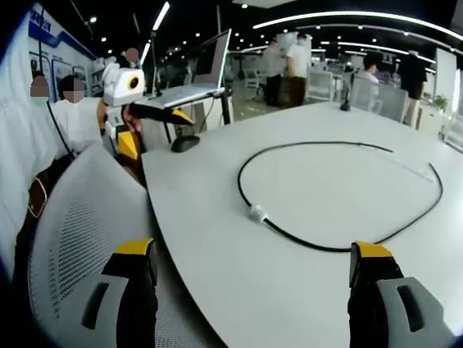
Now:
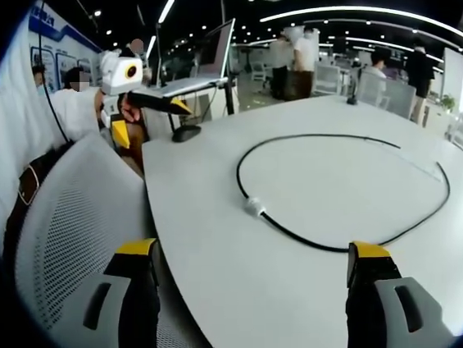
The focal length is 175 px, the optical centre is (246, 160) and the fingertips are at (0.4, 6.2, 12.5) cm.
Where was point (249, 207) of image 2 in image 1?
[252, 214]
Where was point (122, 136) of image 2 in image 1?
[129, 147]
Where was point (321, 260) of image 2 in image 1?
[323, 262]
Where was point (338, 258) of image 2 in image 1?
[338, 258]
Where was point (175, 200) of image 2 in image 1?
[180, 210]
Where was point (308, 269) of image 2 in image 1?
[311, 270]
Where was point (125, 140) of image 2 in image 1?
[133, 151]
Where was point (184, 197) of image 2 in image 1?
[188, 206]
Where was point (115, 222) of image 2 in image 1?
[123, 232]
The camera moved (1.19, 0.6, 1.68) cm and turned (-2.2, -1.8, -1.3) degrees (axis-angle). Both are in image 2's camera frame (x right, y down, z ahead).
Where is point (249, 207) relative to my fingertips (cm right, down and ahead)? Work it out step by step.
Match in image 1: (252, 214)
Lens distortion: small
With the camera's turn undone = (252, 214) rotated by (2.2, 1.8, 1.3) degrees = (256, 207)
Parallax in x = 256 - 249 = 7 px, too small to triangulate
Depth by eye ≈ 26.0 cm
Right of the camera ≈ 0.5 cm
Down from the camera ≈ 7.2 cm
Offset = (right, down, depth) - fingertips = (0.5, 7.2, 26.0) - (0.4, 6.2, 12.5) = (0.1, 1.0, 13.5) cm
Between the fingers? no
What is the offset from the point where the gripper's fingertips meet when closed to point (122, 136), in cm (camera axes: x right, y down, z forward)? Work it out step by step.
Match in image 1: (129, 147)
Lens distortion: too large to triangulate
Depth by eye ≈ 21.5 cm
Right of the camera ≈ -18.9 cm
Down from the camera ≈ -3.6 cm
Offset = (right, down, depth) - fingertips = (-18.9, -3.6, 21.5) - (0.4, 6.2, 12.5) = (-19.3, -9.8, 9.0) cm
Between the fingers? no
